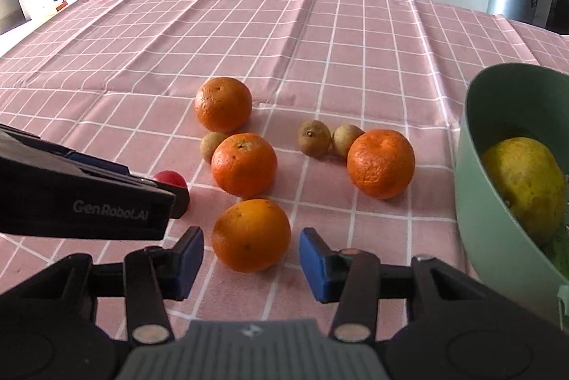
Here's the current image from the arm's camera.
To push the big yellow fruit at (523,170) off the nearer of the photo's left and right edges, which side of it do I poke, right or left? left
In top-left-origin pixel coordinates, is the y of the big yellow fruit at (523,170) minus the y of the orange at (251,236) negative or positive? negative
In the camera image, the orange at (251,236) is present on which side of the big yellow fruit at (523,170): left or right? left
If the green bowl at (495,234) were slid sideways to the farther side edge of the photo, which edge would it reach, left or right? left
